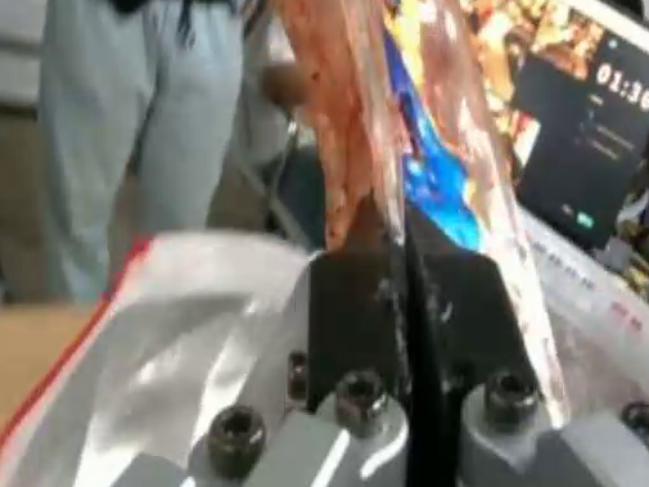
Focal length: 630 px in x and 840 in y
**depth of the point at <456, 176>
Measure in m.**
0.155 metres

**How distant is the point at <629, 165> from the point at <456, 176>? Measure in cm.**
123.5 centimetres

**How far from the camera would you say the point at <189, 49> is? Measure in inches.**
52.8 inches

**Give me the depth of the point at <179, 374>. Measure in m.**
0.355 metres

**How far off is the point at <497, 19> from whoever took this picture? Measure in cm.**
129.6 centimetres

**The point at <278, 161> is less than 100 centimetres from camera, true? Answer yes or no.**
no

